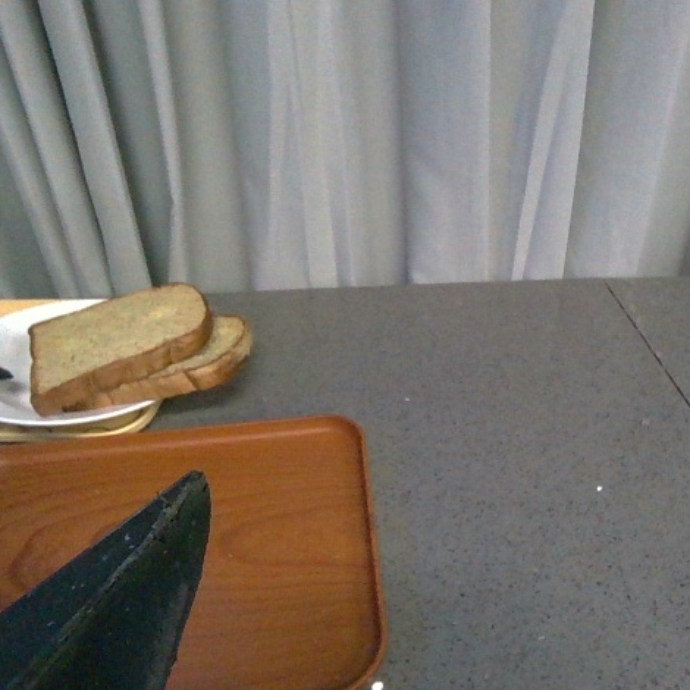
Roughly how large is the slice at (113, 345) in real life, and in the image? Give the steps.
Actual span ≈ 14.4 cm
Opposite edges: (31, 373), (211, 313)
Span in pixels = √((211 - 31)² + (373 - 313)²) = 190 px
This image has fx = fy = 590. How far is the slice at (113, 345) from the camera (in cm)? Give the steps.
Depth = focal length × actual span / span in pixels = 590 × 14.4 / 190 = 44.7 cm
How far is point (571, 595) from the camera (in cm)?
34.8
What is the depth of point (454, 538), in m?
0.385
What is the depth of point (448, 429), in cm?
47.6
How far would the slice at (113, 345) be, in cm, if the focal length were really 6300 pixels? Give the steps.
Depth = focal length × actual span / span in pixels = 6300 × 14.4 / 190 = 477.5 cm
